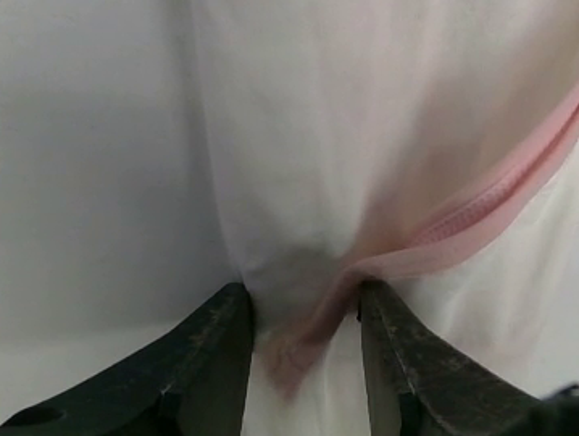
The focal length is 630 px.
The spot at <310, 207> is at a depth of 14.0 centimetres.
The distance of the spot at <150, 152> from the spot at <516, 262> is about 9.8 centimetres.
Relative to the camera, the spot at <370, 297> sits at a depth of 12.6 centimetres.
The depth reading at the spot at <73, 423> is 6.9 centimetres.
